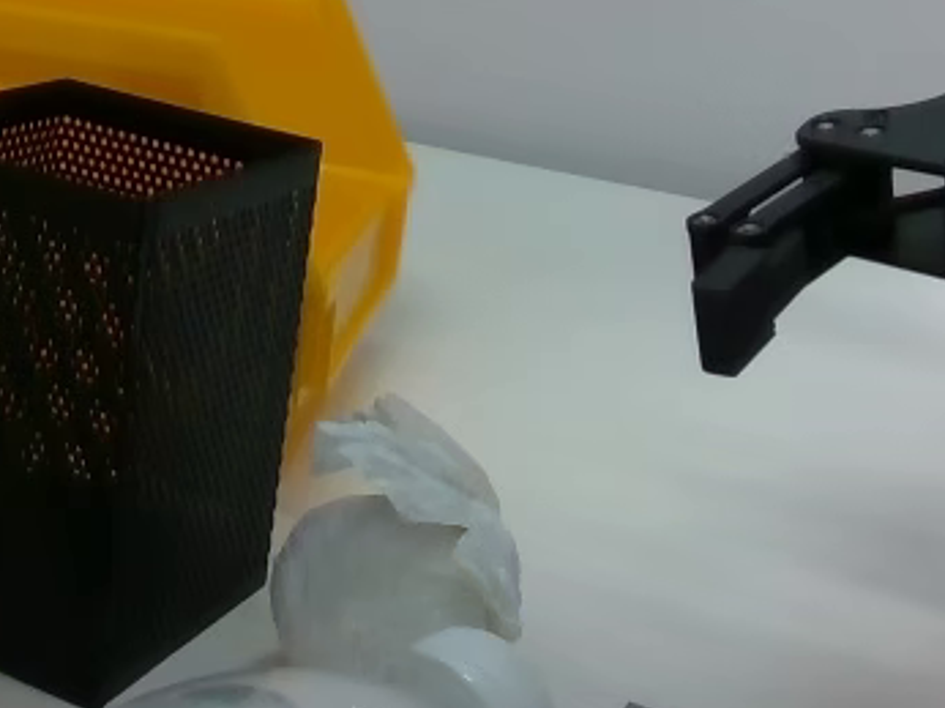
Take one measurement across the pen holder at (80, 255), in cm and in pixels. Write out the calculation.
Real size ≈ 13.5 cm
Edges: (22, 679), (96, 88)
Apparent size = sqrt((96 - 22)^2 + (679 - 88)^2) = 596 px
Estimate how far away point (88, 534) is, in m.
0.326
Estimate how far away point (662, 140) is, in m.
0.838
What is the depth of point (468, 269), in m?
0.650
